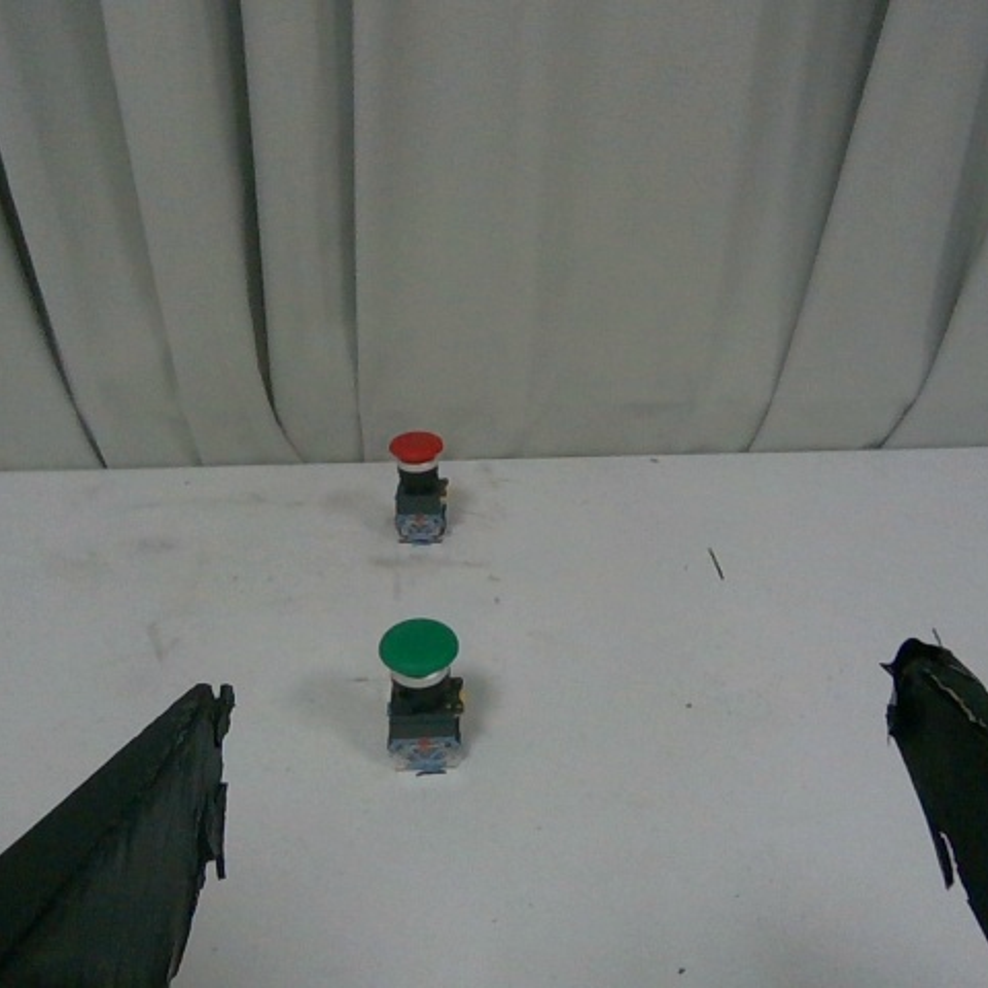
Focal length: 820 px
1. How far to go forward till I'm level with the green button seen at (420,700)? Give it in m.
0.219m
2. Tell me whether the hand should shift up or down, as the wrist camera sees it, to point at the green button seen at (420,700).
Down
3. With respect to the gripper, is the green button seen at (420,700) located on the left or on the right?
Left
